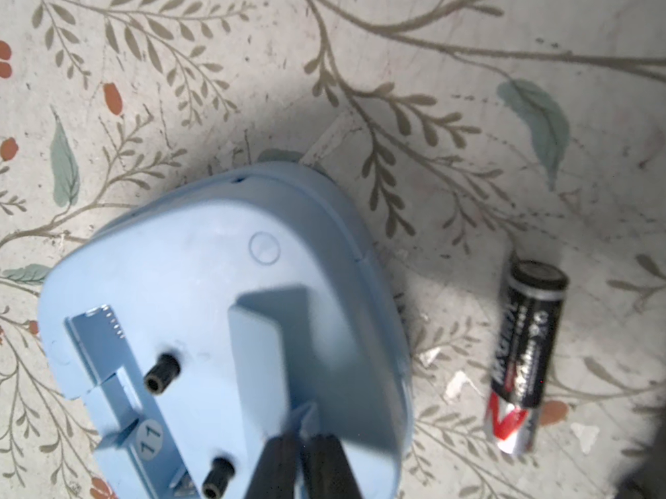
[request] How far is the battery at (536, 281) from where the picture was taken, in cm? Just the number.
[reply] 10.9
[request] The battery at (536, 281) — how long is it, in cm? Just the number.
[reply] 4.9
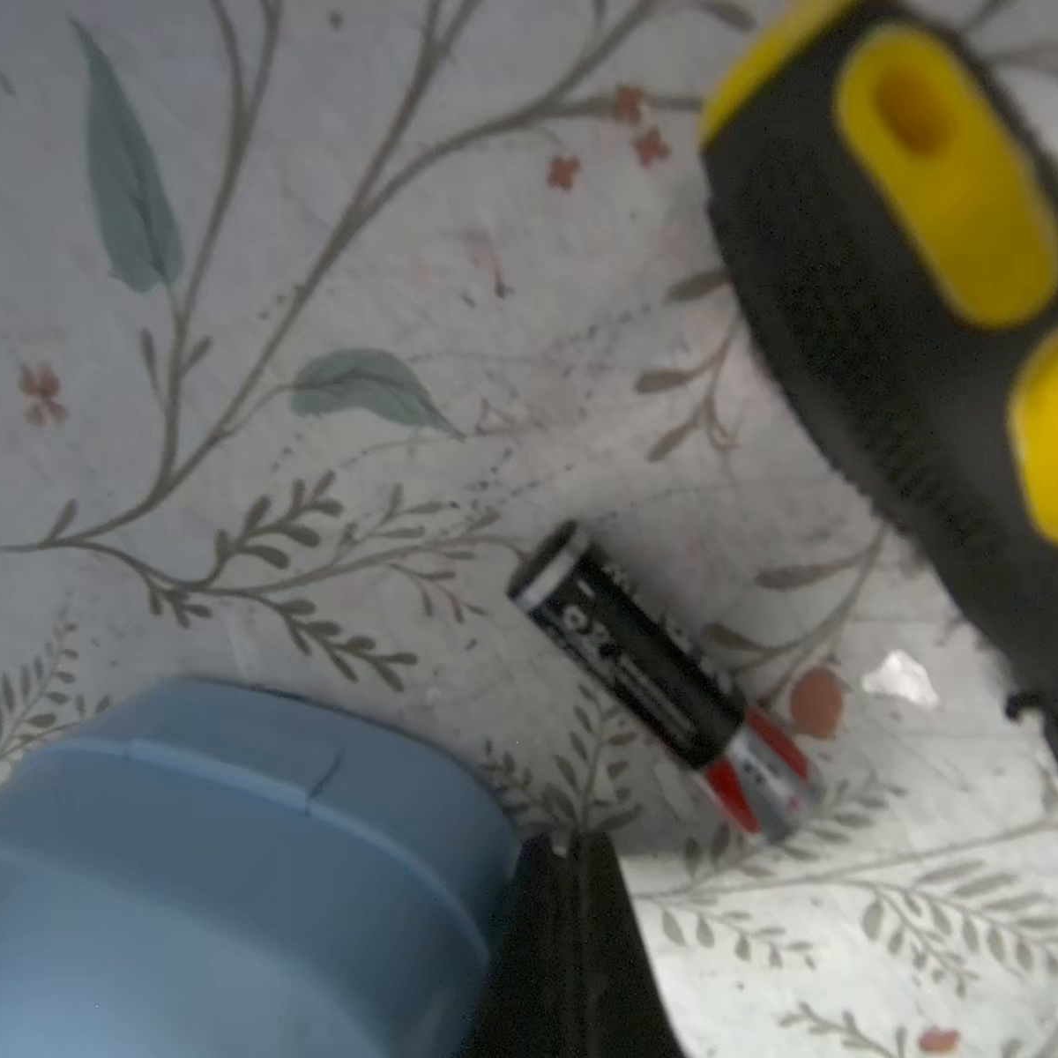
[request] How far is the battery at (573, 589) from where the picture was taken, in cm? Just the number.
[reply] 7.3
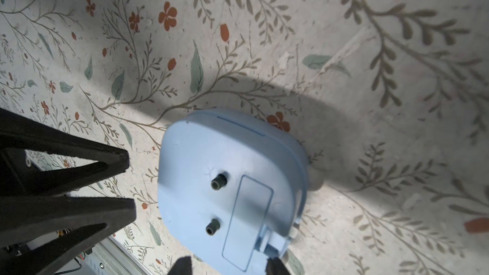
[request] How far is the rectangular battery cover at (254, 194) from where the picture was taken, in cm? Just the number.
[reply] 10.2
